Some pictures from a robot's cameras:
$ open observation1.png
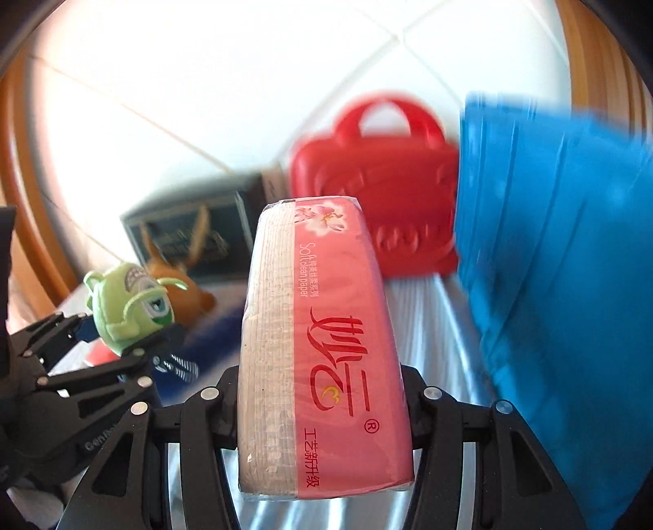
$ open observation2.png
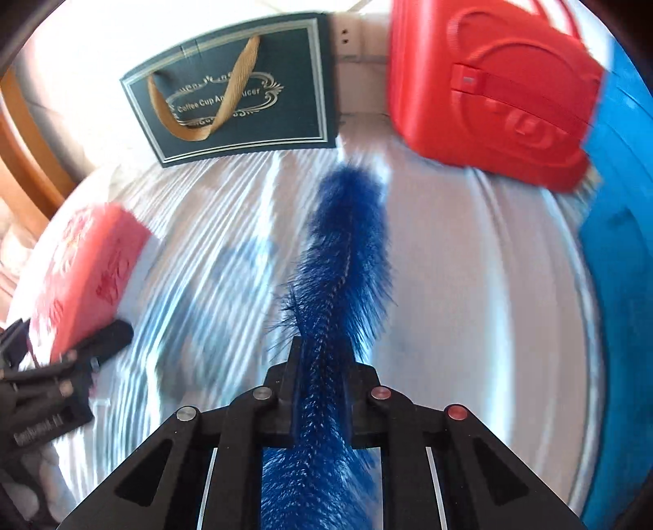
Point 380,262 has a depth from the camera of 170 mm.
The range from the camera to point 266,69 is 160 mm.
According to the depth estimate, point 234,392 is 140 mm from the camera.
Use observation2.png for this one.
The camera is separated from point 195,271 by 182 mm.
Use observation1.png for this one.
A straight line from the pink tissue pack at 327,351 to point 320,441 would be 31 mm long.
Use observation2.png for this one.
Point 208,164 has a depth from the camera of 256 mm.
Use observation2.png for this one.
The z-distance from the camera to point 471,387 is 128 mm.
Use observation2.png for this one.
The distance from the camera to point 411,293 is 164 mm.
